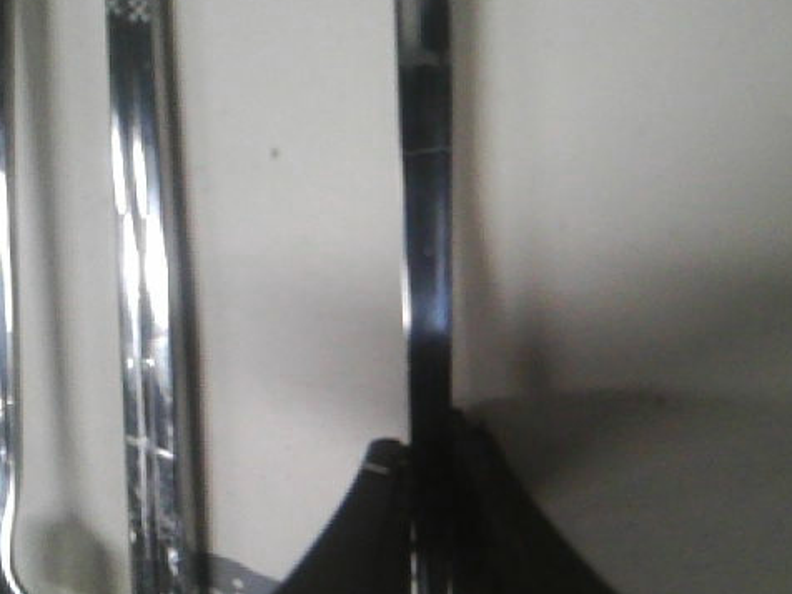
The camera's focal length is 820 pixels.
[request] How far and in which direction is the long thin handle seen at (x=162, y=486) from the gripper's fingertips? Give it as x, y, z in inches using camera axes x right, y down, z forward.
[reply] (-1.9, 0.2, 1.2)
